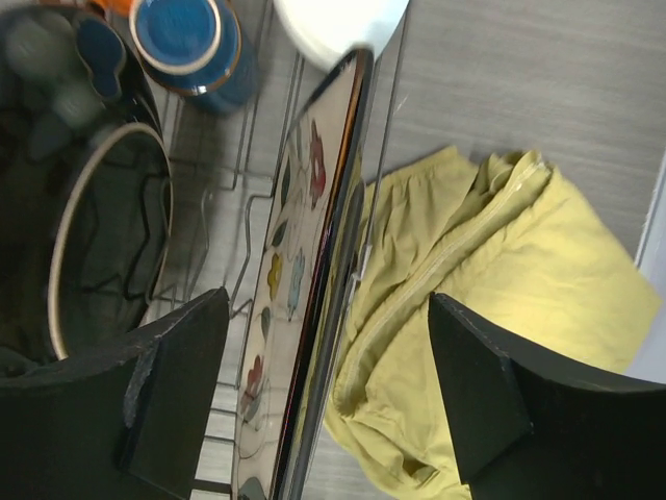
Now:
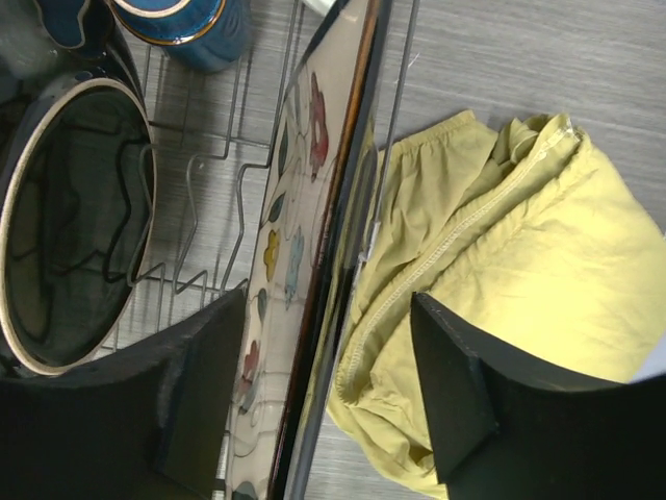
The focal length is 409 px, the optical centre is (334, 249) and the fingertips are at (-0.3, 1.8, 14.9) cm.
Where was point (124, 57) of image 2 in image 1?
[149, 103]
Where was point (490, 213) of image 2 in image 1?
[473, 237]
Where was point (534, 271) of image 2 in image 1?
[514, 291]
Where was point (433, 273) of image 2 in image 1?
[422, 293]
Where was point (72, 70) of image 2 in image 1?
[112, 118]
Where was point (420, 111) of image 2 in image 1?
[409, 147]
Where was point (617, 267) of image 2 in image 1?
[590, 287]
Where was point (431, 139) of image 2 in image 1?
[418, 171]
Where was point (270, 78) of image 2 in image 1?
[274, 118]
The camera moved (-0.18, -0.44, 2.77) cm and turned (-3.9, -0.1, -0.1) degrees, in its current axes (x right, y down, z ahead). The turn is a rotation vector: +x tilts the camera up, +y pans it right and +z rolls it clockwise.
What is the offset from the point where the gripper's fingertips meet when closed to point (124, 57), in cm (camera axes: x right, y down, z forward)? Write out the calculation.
In image 1: (149, 103)
Lens distortion: small
With the camera's turn undone = (149, 103) rotated by (3.9, 0.1, 0.1) degrees = (145, 71)
Parallax in x = 145 - 124 = 21 px
Pixels from centre = 145 - 334 = -189 px
Depth = (focal length · move right - pixels from centre · move ahead) / parallax = (409 · (-0.18) - (-189) · 2.77) / 21 = (-73.62 - (-523.53)) / 21 = 449.91 / 21 = 21.4 cm
Right of the camera ≈ -11.2 cm
Down from the camera ≈ -10.2 cm
Offset = (right, down, depth) - fingertips = (-11.2, -10.2, 21.4) - (-0.3, 1.8, 14.9) = (-10.9, -12.0, 6.5) cm
Would the fingertips close on that exact spot? no
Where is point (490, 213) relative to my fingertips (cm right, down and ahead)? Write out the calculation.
In image 1: (473, 237)
Lens distortion: small
With the camera's turn undone = (473, 237) rotated by (3.9, 0.1, 0.1) degrees = (474, 209)
Parallax in x = 474 - 490 = -16 px
Pixels from centre = 474 - 334 = 140 px
Depth = (focal length · move right - pixels from centre · move ahead) / parallax = (409 · (-0.18) - 140 · 2.77) / (-16) = (-73.62 - 387.8) / (-16) = -461.42 / (-16) = 28.8 cm
Right of the camera = (x - centre x) · depth / focal length = (490 - 334) · 28.8 / 409 = 11.0 cm
Down from the camera = (y - centre y) · depth / focal length = (213 - 249) · 28.8 / 409 = -2.5 cm
Offset = (right, down, depth) - fingertips = (11.0, -2.5, 28.8) - (-0.3, 1.8, 14.9) = (11.3, -4.3, 13.9) cm
Would the fingertips close on that exact spot? no
